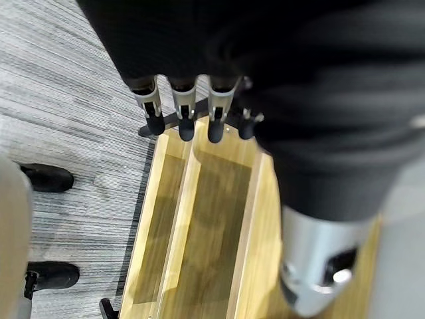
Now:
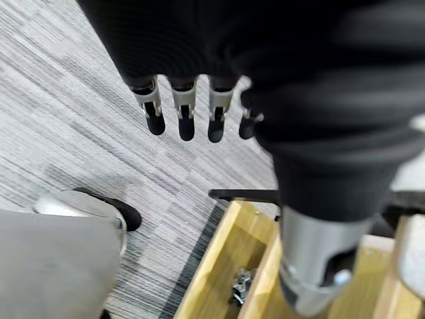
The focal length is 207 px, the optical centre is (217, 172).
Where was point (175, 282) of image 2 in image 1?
[131, 220]
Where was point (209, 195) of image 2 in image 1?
[139, 134]
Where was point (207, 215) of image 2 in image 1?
[144, 154]
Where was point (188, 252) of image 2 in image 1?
[136, 192]
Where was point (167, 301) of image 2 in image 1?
[129, 237]
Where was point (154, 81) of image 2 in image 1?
on the gripper
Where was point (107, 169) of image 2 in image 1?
[10, 134]
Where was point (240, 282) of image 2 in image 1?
hidden
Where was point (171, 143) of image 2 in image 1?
[77, 88]
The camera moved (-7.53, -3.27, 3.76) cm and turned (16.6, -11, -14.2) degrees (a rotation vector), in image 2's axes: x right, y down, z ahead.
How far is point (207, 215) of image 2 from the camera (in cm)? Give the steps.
In image 1: (144, 154)
Lens distortion: small
Without the rotation = (144, 154) rotated by (-16.6, 11, 14.2) degrees = (185, 202)
Shift in x = 185 − 207 = -22 px
Pixels from centre = 185 − 217 = -32 px
Depth = (focal length × move right − pixels from centre × move ahead) / shift = (207 × (-7.53) − (-32) × 3.76) / (-22) = (-1558.71 − (-120.32)) / (-22) = -1438.39 / (-22) = 65.4 cm
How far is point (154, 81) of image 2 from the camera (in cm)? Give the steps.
In image 1: it moves with the camera, so can't triangulate
Estimated depth ≈ 11.8 cm
